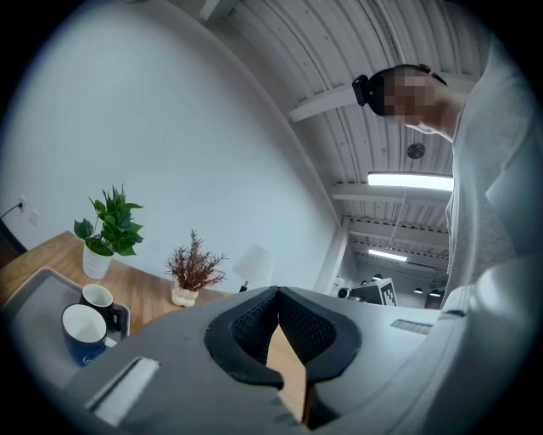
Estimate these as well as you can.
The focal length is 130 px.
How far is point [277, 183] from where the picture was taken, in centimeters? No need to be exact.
146 cm.
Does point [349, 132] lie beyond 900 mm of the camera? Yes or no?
Yes.
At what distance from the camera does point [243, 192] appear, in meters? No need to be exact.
1.20 m.
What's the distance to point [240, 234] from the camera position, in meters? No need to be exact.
1.21 m.
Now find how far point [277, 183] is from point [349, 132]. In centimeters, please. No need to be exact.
121 cm.
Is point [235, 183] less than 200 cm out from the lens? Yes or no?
Yes.
